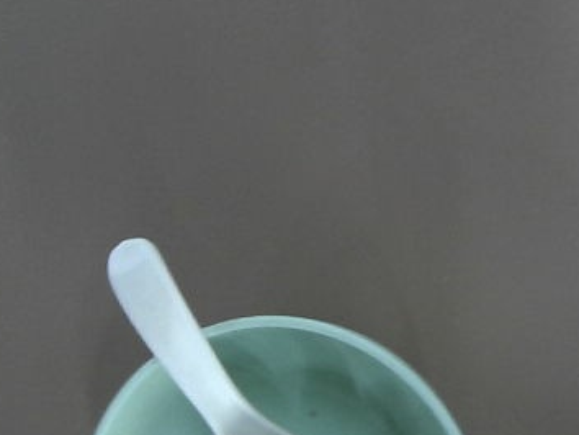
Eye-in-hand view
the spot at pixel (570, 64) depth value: 11.8in
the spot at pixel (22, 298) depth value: 13.8in
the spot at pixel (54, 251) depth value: 13.7in
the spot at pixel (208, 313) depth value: 13.2in
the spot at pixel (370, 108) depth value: 12.5in
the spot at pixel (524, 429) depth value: 12.1in
